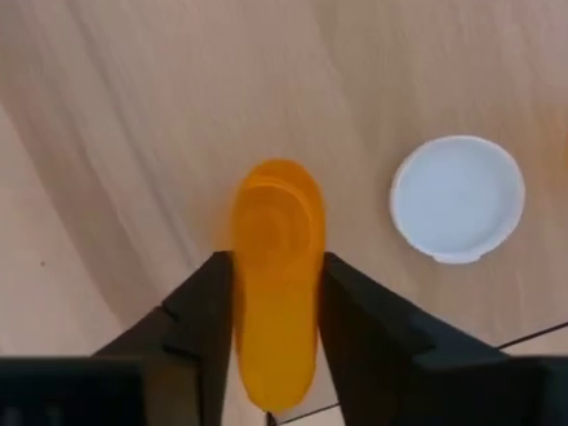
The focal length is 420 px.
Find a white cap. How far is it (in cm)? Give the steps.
Location: (457, 194)
Edges: (410, 244), (503, 151)
Size in pixels = √((503 − 410)² + (244 − 151)²) = 132 px
True size ≈ 4.8 cm
Distance from the camera = focal length × true size ÷ size in pixels = 420 × 4.8 ÷ 132 = 15.3 cm
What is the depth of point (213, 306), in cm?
7.5
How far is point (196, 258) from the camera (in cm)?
21.1
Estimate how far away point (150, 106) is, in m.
0.200
